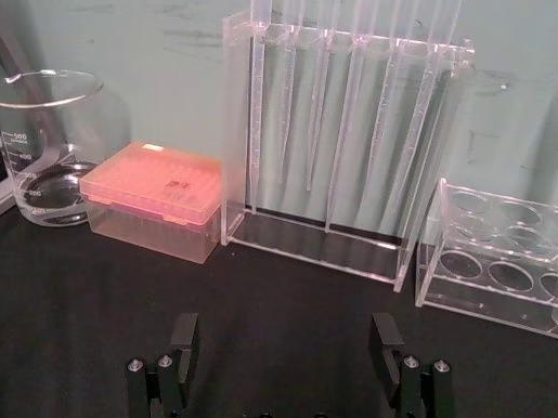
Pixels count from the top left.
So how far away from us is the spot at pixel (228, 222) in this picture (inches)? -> 14.5 in.
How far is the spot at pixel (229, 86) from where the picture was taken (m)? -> 0.325 m.
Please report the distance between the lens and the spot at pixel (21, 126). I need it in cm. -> 31.8 cm.
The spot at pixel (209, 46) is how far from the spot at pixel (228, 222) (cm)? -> 15.1 cm.
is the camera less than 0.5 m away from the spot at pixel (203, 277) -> Yes.
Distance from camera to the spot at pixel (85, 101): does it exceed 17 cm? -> Yes.
